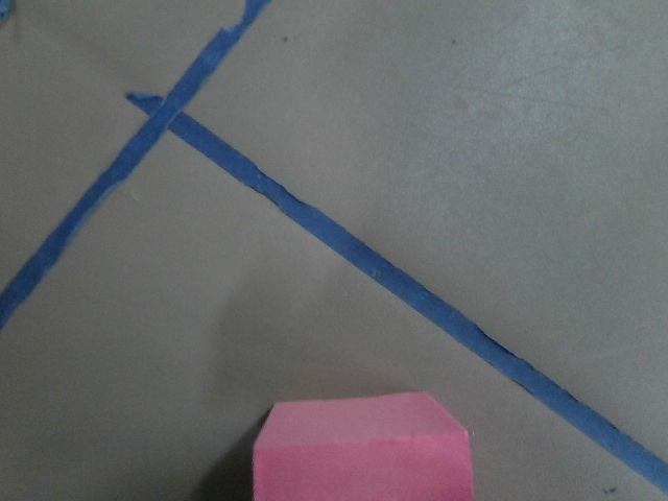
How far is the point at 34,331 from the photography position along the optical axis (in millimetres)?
199

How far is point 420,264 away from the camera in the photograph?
20.4cm

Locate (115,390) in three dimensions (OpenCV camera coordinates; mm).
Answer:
(-90, 58, 197)

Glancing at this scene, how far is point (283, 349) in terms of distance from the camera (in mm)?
200

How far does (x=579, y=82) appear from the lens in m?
0.212

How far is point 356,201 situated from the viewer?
0.206 metres

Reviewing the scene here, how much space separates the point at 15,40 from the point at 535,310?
0.832ft

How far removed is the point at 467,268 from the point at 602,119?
90mm

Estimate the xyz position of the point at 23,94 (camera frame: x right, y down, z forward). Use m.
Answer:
(-0.135, -0.067, 0.208)

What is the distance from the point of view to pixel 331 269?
20.3cm

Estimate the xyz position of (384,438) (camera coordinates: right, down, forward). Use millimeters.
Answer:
(14, 54, 138)

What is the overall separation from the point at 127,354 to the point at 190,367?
2.6 centimetres

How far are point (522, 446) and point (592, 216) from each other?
0.101m

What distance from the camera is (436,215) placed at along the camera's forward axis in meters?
0.206

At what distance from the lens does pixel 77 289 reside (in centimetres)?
20.0

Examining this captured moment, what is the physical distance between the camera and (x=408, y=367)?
0.656ft

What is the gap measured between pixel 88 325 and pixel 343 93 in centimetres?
14.5

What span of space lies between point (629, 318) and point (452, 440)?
0.377ft
